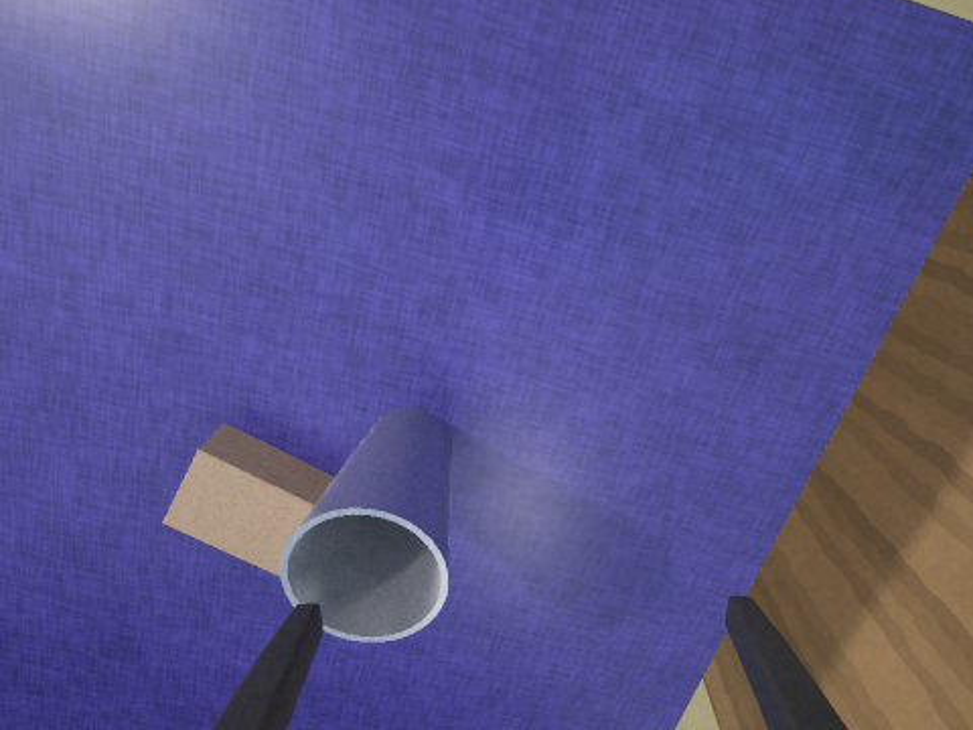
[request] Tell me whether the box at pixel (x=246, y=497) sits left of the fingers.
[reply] Yes
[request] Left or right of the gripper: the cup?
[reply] Compared with the jaws, the cup is off to the left.
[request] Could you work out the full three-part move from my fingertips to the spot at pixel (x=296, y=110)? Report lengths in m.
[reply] In gripper coordinates, the offset from the fingertips to the spot at pixel (x=296, y=110) is 0.107 meters left, 0.097 meters up and 0.212 meters forward.
